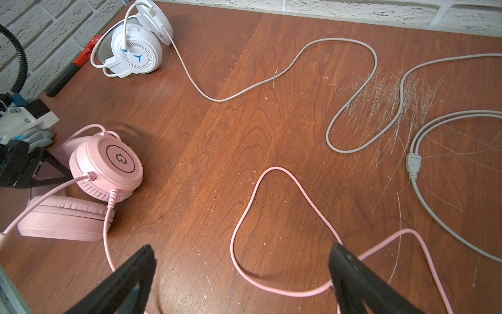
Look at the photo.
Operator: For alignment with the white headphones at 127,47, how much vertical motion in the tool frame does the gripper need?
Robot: Up 4.2 inches.
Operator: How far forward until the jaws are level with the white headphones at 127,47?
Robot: 14.3 inches.
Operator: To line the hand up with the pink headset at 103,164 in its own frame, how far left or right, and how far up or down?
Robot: Left 7.5 inches, down 1.5 inches.
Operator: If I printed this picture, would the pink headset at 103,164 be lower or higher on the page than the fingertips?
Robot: Higher.
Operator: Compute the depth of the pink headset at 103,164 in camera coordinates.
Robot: 9.9 inches.
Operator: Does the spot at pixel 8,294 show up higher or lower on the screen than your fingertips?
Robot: Lower.
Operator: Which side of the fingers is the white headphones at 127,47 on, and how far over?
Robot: Left 9.1 inches.
